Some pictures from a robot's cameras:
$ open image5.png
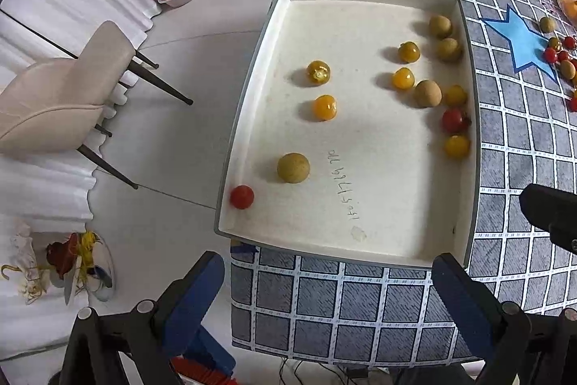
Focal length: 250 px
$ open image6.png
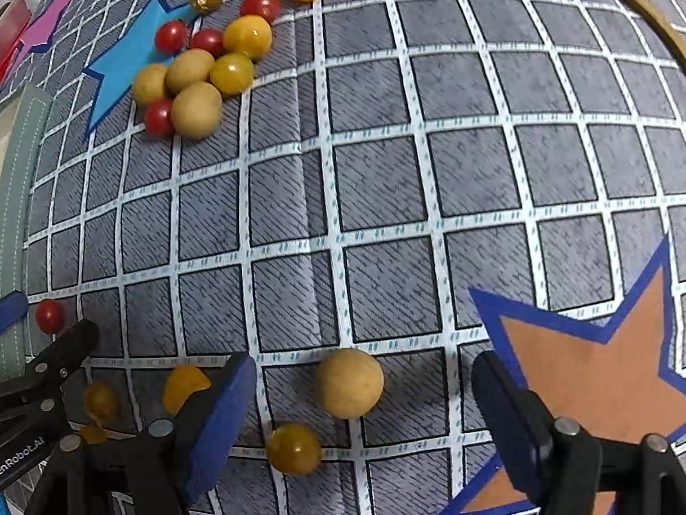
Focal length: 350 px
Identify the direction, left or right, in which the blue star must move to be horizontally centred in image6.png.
right

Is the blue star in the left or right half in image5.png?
right

